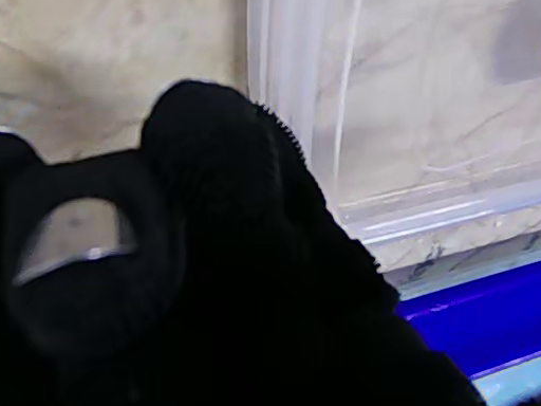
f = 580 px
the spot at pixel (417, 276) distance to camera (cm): 23.5
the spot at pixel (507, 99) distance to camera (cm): 17.5
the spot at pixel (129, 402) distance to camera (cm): 7.7
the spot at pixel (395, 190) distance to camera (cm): 19.1
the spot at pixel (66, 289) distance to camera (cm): 7.8
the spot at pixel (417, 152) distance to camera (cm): 18.1
